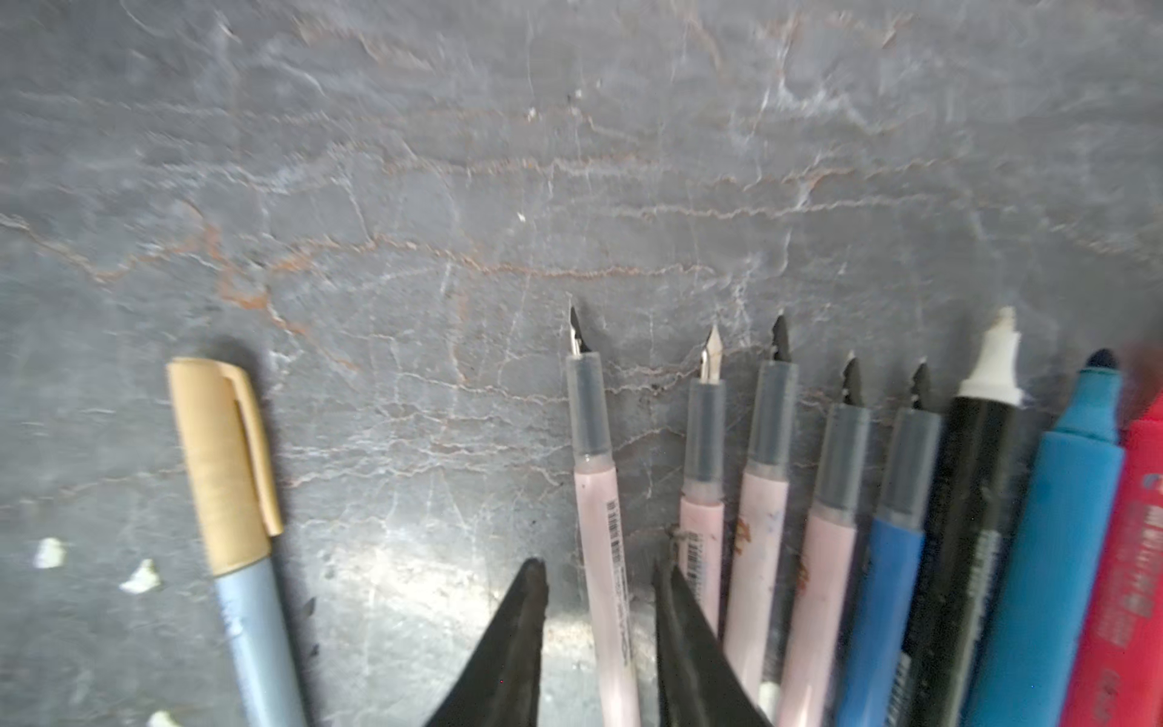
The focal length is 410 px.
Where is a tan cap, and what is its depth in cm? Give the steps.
Location: (215, 404)
Edges: (205, 359), (251, 563)
Span in pixels = √((251 - 205)² + (563 - 359)²) = 209 px
Real span ≈ 5.5 cm
Distance from the camera = focal length · real span / span in pixels = 410 · 5.5 / 209 = 10.8 cm
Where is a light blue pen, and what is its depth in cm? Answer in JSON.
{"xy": [898, 534], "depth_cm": 11.2}
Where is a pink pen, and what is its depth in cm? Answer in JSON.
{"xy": [830, 536], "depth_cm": 11.3}
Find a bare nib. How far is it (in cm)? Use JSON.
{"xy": [712, 349], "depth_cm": 11.9}
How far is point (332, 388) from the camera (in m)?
0.12
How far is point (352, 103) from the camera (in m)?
0.13
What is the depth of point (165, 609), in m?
0.12
